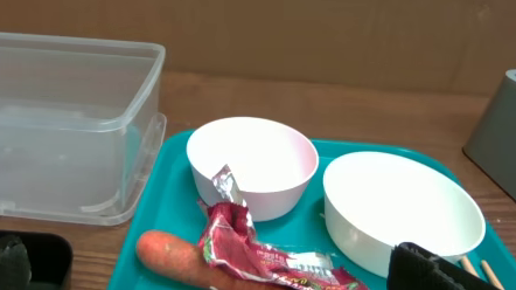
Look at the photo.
Question: To centre the orange carrot in the next shot, should the wrist yaw left or right?
a: right
b: left
Answer: b

Question: In a left-right flipped copy of this picture, which side would the red snack wrapper be on relative to the orange carrot, right or left?
a: left
b: right
Answer: a

Question: Should someone behind the camera, looking the same way, grab the white bowl at x=397, y=204 with their right or left hand to avoid reaching across their body?
a: left
b: right
Answer: b

Question: Hand placement for shoving the red snack wrapper away from the gripper: left or right side of it, from the camera's view?
a: left
b: right
Answer: a

